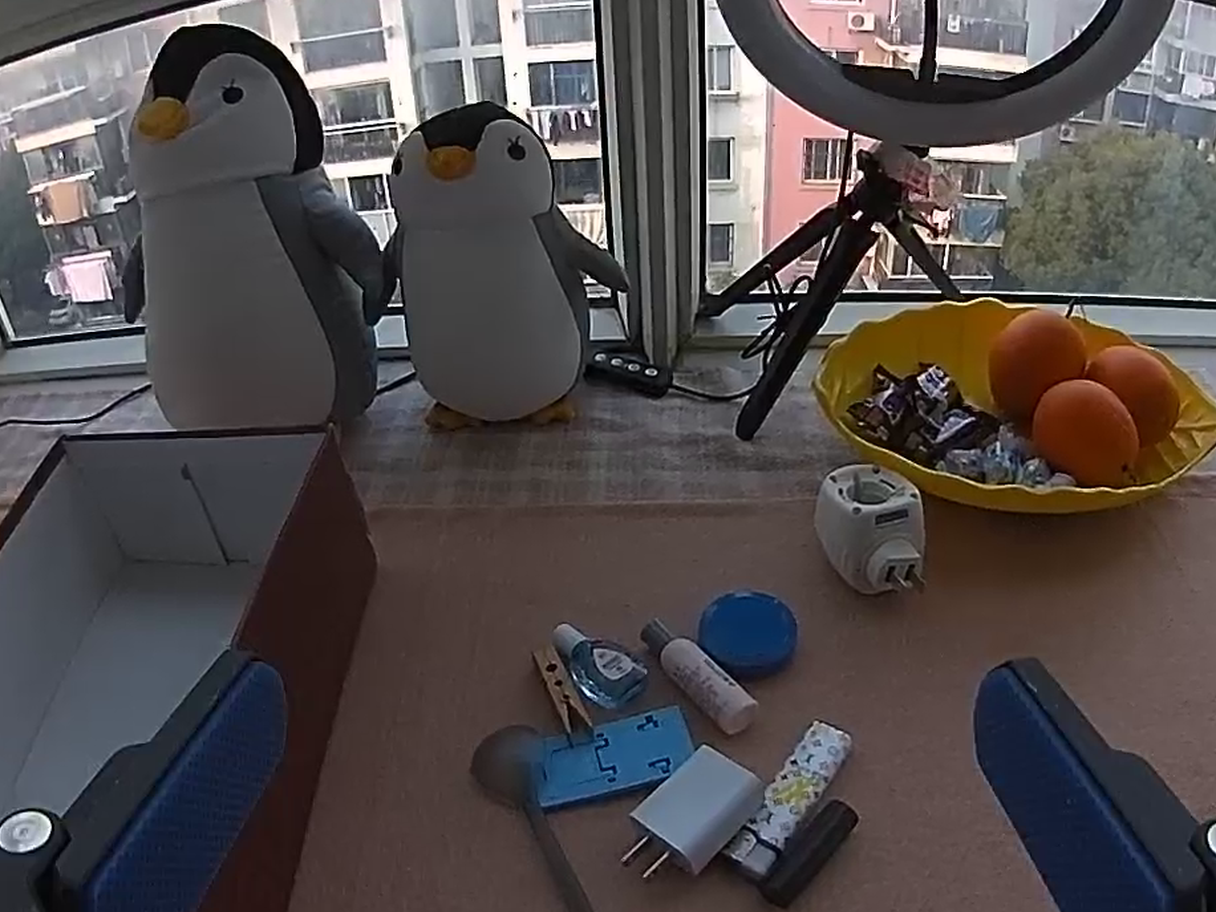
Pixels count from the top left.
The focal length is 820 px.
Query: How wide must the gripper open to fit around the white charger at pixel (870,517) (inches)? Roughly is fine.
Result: about 2 in
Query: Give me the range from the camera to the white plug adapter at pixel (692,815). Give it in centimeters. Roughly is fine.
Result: about 31 cm
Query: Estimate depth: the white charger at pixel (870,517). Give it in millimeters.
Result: about 409 mm
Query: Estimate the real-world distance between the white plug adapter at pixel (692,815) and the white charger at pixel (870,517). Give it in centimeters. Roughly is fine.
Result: about 18 cm
